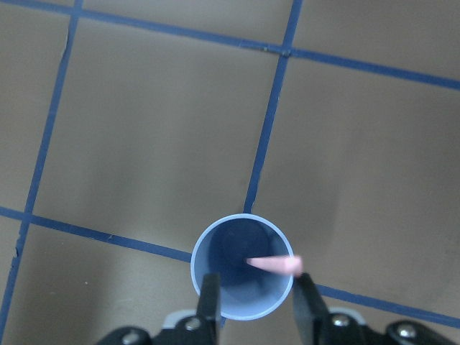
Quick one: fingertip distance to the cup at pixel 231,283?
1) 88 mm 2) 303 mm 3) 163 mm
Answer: 3)
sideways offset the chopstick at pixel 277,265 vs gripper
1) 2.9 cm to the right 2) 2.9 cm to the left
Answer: 1)
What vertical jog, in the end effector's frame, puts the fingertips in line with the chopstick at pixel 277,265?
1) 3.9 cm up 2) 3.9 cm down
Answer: 2)
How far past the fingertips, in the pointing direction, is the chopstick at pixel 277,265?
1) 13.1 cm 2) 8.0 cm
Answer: 1)
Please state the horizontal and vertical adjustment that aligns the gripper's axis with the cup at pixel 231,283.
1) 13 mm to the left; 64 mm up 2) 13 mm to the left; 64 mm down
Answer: 2)
